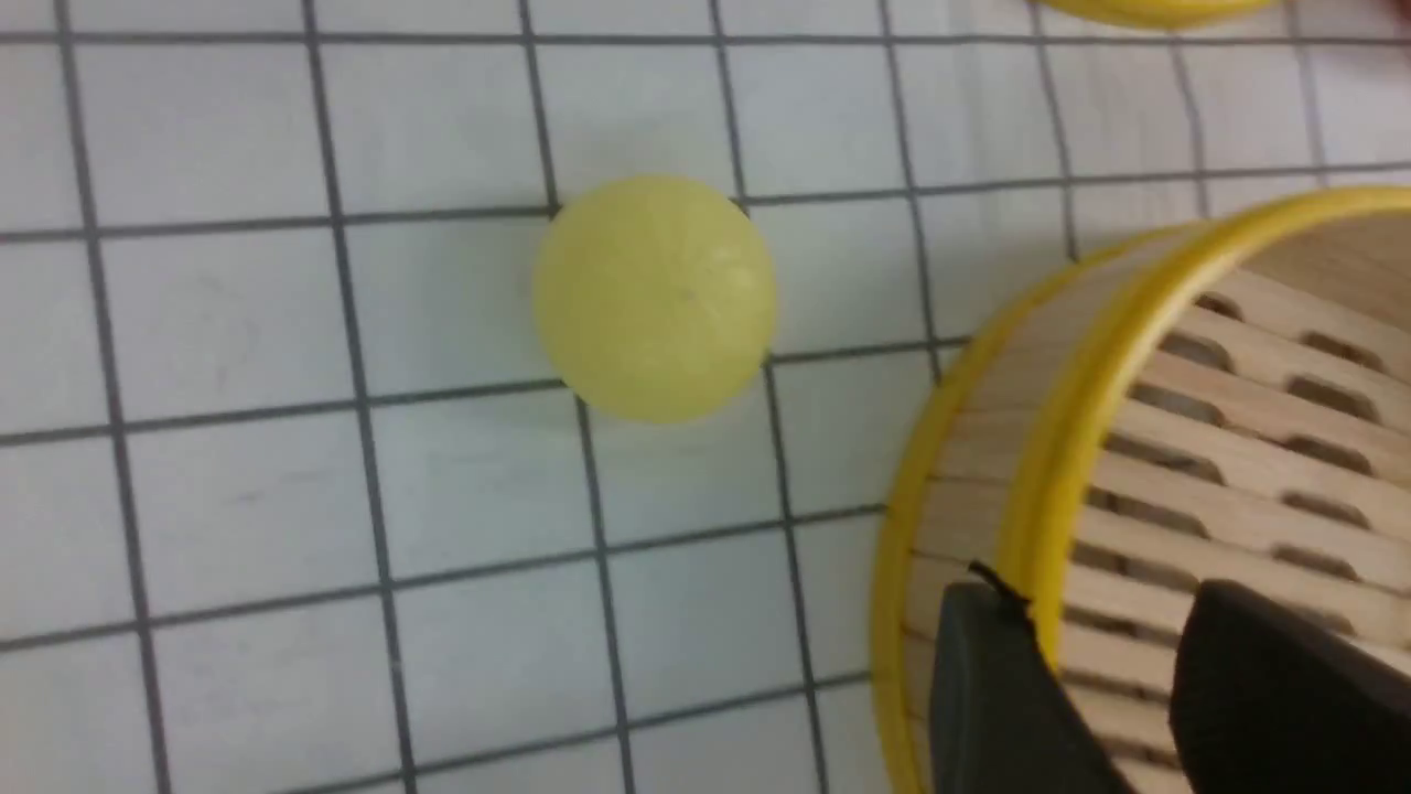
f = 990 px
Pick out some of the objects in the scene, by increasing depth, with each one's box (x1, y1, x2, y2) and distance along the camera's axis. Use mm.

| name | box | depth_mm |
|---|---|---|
| yellow plastic object | [871, 187, 1411, 794] | 215 |
| yellow plastic object | [534, 175, 776, 422] | 218 |

